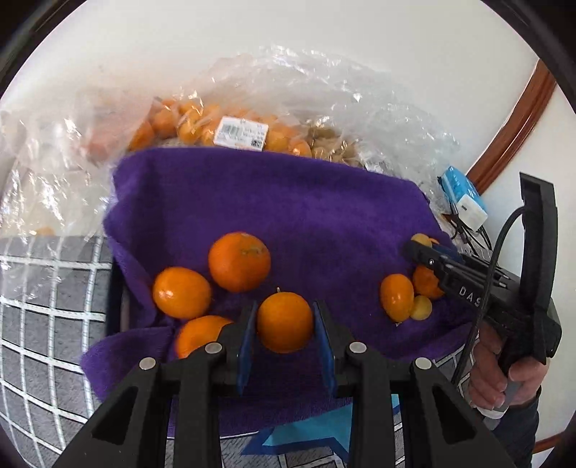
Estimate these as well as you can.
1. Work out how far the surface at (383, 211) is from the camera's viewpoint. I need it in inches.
around 10 inches
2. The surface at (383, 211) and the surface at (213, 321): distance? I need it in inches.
around 9 inches
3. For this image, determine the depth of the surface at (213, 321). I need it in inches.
around 4 inches
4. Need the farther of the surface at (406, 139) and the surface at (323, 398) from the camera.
the surface at (406, 139)
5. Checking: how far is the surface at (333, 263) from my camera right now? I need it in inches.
around 7 inches
